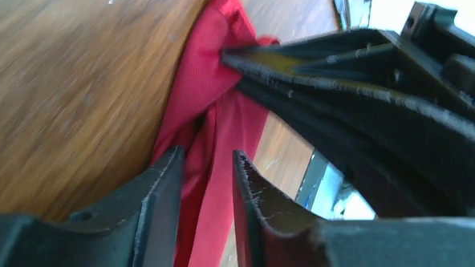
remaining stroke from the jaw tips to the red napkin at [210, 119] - 0.021 meters.
